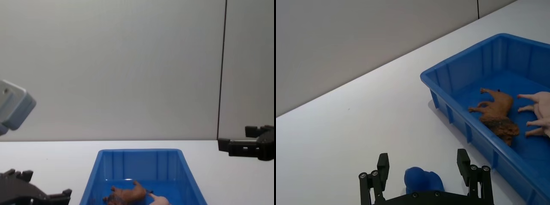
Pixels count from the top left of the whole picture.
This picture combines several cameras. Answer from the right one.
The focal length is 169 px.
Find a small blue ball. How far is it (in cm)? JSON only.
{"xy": [424, 180], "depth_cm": 17.4}
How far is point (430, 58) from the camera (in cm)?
45.1
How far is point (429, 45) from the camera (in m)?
0.520
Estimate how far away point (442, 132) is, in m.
0.264
